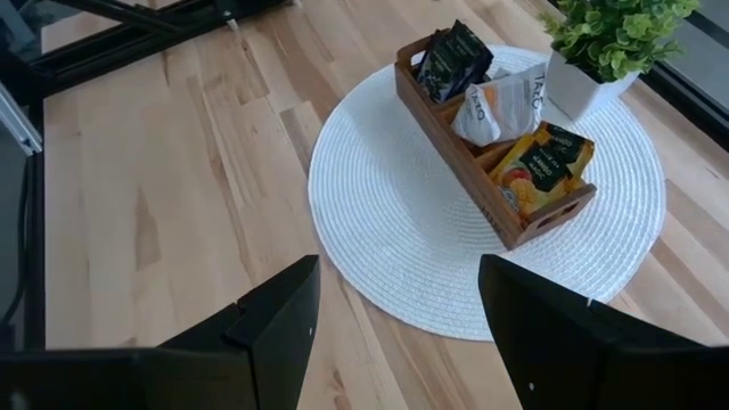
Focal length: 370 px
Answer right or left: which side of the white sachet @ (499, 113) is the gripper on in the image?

Left.

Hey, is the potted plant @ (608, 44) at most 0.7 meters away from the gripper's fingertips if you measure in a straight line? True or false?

True.

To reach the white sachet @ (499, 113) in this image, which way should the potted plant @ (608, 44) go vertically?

Down.

